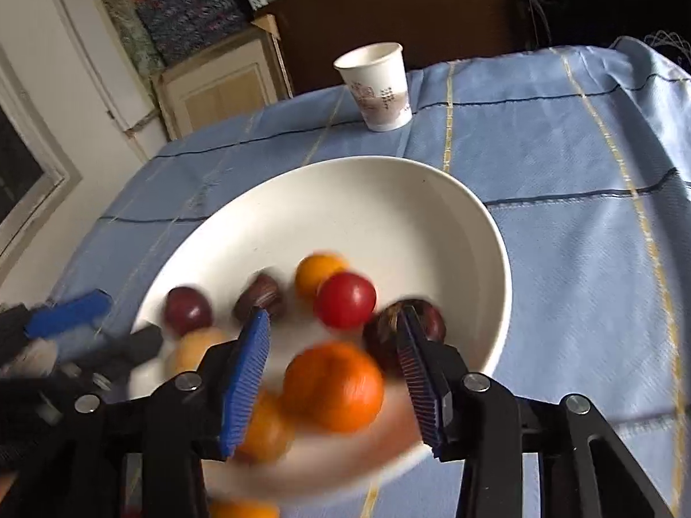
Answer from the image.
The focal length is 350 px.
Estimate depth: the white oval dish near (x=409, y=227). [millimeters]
It's about 246 mm away.
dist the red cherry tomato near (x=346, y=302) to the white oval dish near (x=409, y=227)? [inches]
About 3.8 in, straight-line.
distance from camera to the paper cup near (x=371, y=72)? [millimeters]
The paper cup near (x=371, y=72) sits about 325 mm away.
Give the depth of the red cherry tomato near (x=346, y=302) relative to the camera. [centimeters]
17.2 cm, roughly.
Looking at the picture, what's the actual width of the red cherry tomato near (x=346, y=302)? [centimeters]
Best guess: 2.9 cm.
